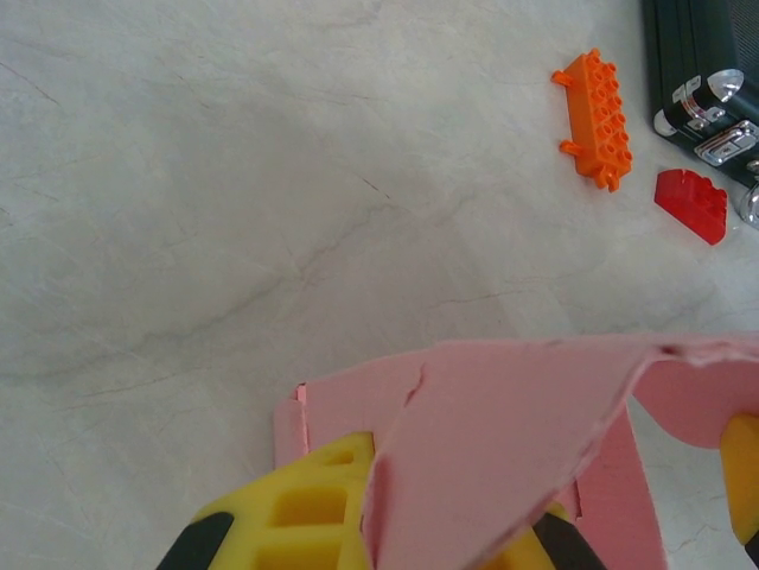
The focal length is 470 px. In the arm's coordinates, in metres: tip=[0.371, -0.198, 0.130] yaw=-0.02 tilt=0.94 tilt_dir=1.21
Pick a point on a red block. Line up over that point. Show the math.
Red block: pixel (686, 195)
Where the gripper would land: (260, 475)
Offset right in the image ≈ 0.291 m
Offset up in the image ≈ 0.193 m
Image right, in the arm's axes = (cos(yaw), sin(yaw)) = (cos(-0.02), sin(-0.02)) = (1.000, -0.020)
Image up, in the arm's axes = (-sin(yaw), cos(yaw)) = (0.020, 1.000)
Move = offset right · image right + offset up · image up = 0.291 · (1.000, -0.020) + 0.193 · (0.020, 1.000) = (0.295, 0.187) m
New position = tip + move = (0.371, -0.198) + (0.295, 0.187) = (0.666, -0.011) m
Length of the move = √(0.295² + 0.187²) = 0.349 m
Lined up before moving (within 0.02 m)? 0.349 ≥ 0.02, so no
